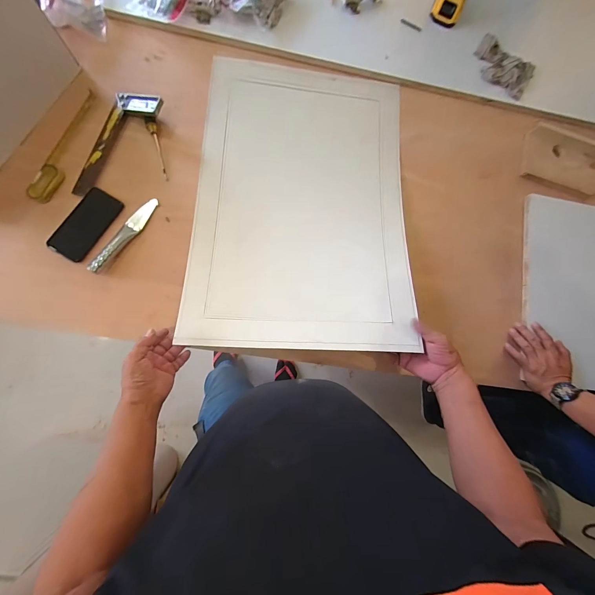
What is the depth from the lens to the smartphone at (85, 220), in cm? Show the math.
Edge pixels: (110, 194), (61, 255)
Real span parallel to the image plane ≈ 16.8 cm
Span in pixels = √((110 - 61)² + (255 - 194)²) = 78 px
Focal length ≈ 280 px
Depth = focal length · real span / span in pixels = 280 · 16.8 / 78 = 60.3 cm
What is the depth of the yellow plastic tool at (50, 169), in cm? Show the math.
Edge pixels: (93, 95), (28, 197)
Real span parallel to the image plane ≈ 26.5 cm
Span in pixels = √((93 - 28)² + (197 - 95)²) = 121 px
Depth = focal length · real span / span in pixels = 280 · 26.5 / 121 = 61.3 cm
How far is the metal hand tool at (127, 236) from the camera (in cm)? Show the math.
Edge pixels: (157, 198), (92, 272)
Real span parallel to the image plane ≈ 21.0 cm
Span in pixels = √((157 - 92)² + (272 - 198)²) = 98 px
Depth = focal length · real span / span in pixels = 280 · 21.0 / 98 = 60.0 cm
